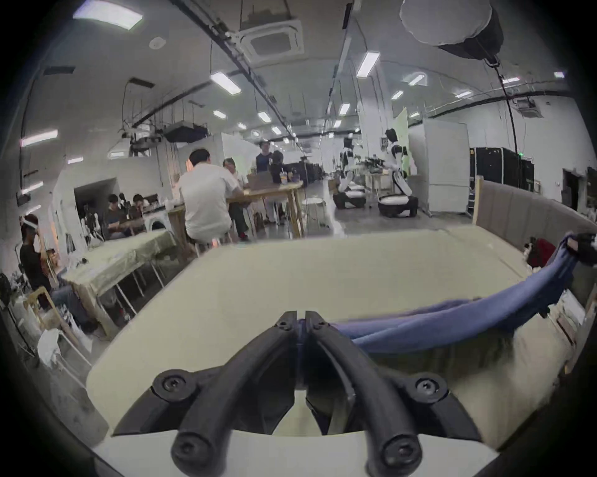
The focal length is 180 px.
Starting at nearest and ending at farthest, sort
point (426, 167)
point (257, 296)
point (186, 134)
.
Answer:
point (257, 296) < point (426, 167) < point (186, 134)

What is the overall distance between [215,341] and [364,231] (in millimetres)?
2335

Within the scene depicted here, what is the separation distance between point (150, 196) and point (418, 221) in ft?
26.602

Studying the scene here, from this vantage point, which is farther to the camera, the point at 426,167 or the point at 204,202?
the point at 426,167

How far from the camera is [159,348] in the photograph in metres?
0.367

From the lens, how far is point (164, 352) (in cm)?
35.7

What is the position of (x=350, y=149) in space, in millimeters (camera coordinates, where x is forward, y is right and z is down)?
(3268, 1070, -1856)

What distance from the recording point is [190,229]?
52.33 inches

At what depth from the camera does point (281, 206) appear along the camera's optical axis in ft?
10.517

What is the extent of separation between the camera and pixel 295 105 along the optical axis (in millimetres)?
6296

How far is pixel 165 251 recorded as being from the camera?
1.561 metres

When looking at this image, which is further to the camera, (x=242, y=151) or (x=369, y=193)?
(x=242, y=151)

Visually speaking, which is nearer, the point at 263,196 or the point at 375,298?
the point at 375,298

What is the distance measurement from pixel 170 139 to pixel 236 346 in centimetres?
734.3

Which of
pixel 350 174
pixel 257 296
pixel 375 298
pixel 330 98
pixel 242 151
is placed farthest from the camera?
pixel 242 151

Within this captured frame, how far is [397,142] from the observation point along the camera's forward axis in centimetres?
236.5

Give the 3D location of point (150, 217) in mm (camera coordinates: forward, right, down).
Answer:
(1955, -2128, -311)

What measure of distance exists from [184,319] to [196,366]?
0.228m

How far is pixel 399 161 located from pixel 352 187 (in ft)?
4.822

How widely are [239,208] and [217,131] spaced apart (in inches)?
236.94

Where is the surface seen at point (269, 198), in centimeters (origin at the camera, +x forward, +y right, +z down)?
(298.5, -51.3, -70.3)

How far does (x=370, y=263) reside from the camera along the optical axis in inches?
28.66

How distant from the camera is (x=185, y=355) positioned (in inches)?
14.22
